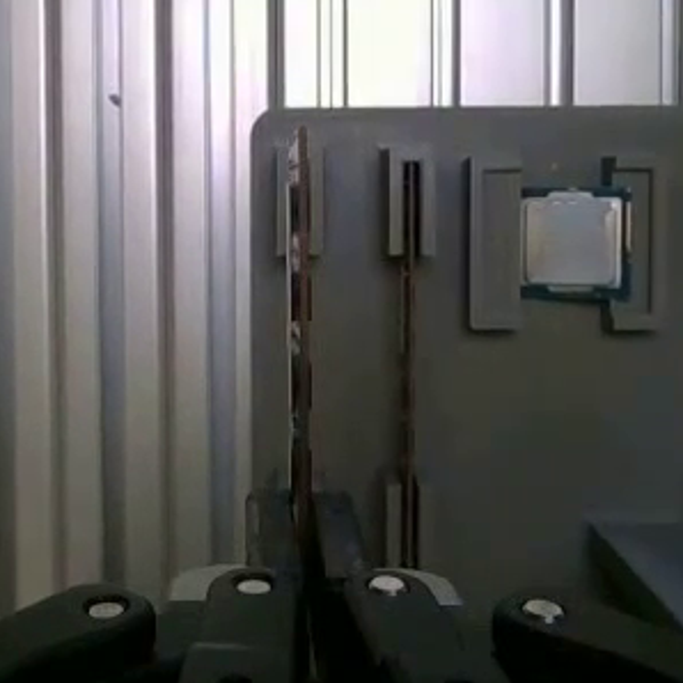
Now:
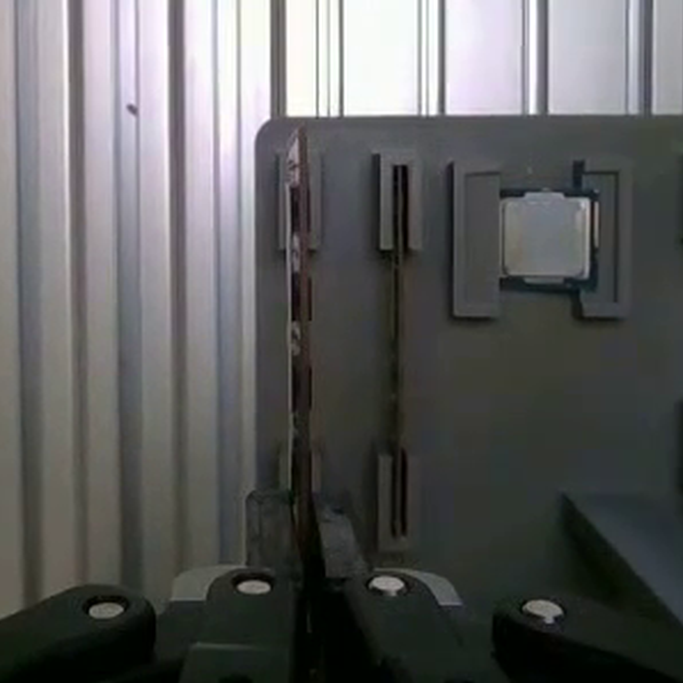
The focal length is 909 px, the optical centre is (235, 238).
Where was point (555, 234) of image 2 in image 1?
[583, 238]
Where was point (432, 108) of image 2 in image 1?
[444, 99]
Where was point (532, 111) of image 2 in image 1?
[556, 102]
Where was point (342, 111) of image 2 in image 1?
[346, 102]
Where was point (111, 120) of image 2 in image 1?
[92, 112]
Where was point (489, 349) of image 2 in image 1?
[508, 364]
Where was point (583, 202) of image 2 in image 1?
[614, 203]
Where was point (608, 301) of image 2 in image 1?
[641, 312]
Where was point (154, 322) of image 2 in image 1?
[139, 333]
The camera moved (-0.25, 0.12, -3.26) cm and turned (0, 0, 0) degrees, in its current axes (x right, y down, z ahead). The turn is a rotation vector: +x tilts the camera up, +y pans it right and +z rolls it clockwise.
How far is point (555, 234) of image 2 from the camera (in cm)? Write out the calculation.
Same point in image 1: (583, 238)
Lens distortion: small
Corrected for the turn = (583, 238) rotated by (0, 0, 0) degrees = (583, 238)
Disparity in x = 583 - 555 = 28 px
Pixels from centre = 583 - 235 = 348 px
Depth = (focal length * move right - pixels from centre * move ahead) / disparity = (909 * (-0.25) - 348 * (-3.26)) / 28 = (-227.25 - (-1134.48)) / 28 = 907.23 / 28 = 32.4 cm
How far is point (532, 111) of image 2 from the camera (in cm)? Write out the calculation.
Same point in image 1: (556, 102)
Lens distortion: small
Corrected for the turn = (556, 102) rotated by (0, 0, 0) degrees = (556, 102)
Disparity in x = 556 - 532 = 24 px
Pixels from centre = 556 - 235 = 321 px
Depth = (focal length * move right - pixels from centre * move ahead) / disparity = (909 * (-0.25) - 321 * (-3.26)) / 24 = (-227.25 - (-1046.46)) / 24 = 819.21 / 24 = 34.1 cm
